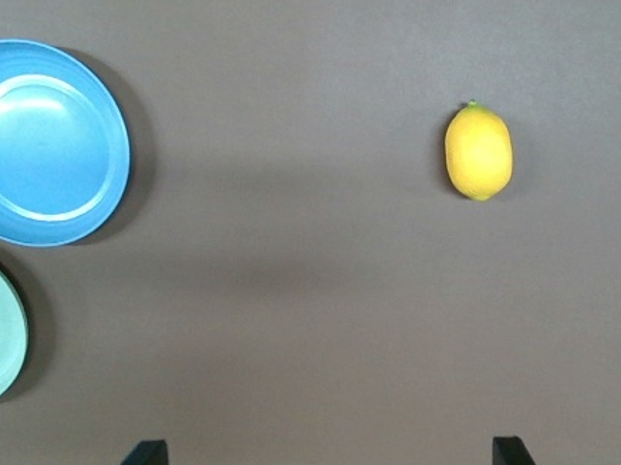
Would a gripper entering from the right border of the photo reach the blue plate @ <26, 137> sooner than one entering from the left border?

no

At the same distance, could all of the lemon be captured in a frame sized to just contain the blue plate @ <26, 137>?

yes

Would the gripper need to open less wide for the blue plate @ <26, 137> than for the lemon?

no

To blur out the lemon for privacy, which half of the image should I blur, right or left?

right

